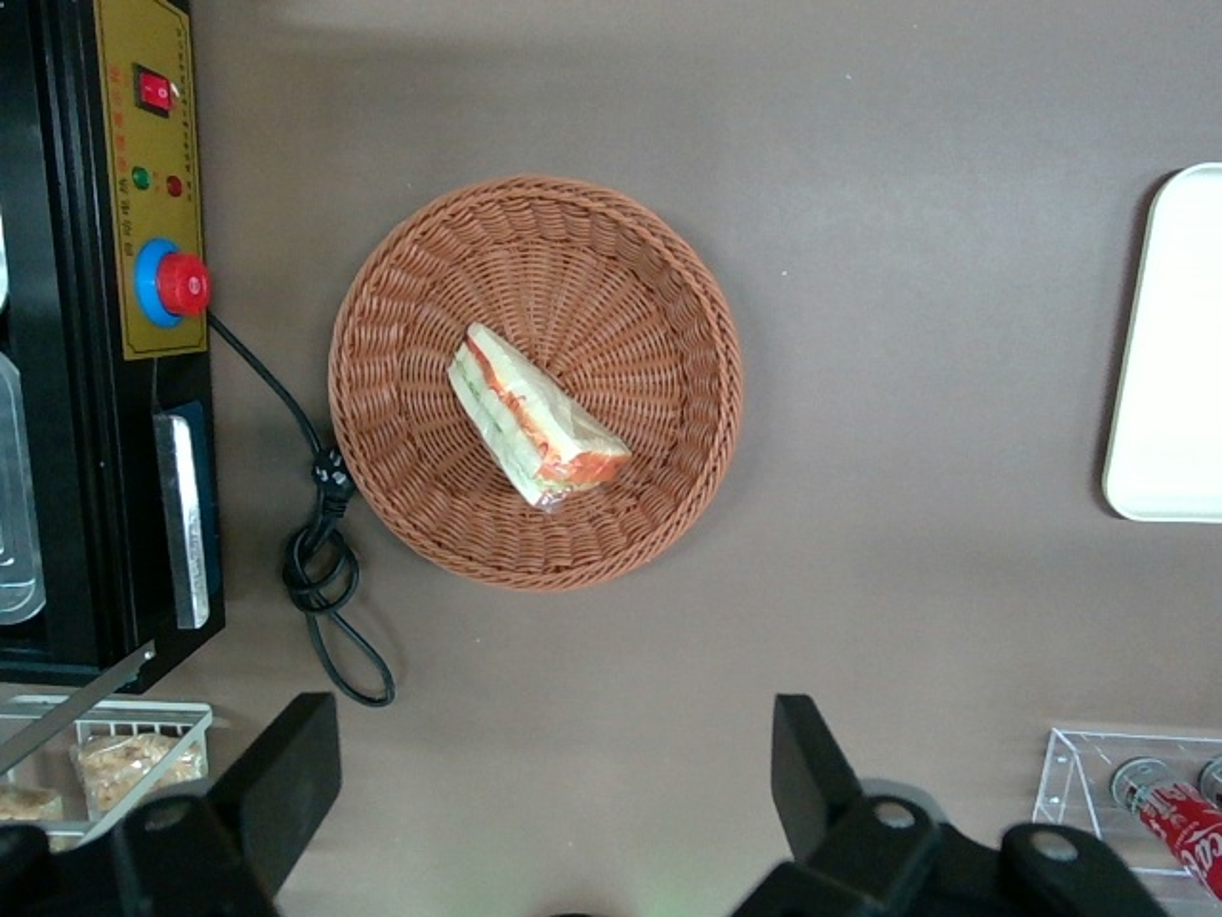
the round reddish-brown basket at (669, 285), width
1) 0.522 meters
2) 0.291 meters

2

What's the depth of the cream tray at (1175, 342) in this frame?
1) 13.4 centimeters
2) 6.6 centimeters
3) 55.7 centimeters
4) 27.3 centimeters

3

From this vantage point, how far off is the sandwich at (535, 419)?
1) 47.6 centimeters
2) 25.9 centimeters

1

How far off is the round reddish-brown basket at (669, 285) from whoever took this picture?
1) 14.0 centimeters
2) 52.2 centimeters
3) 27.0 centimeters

2

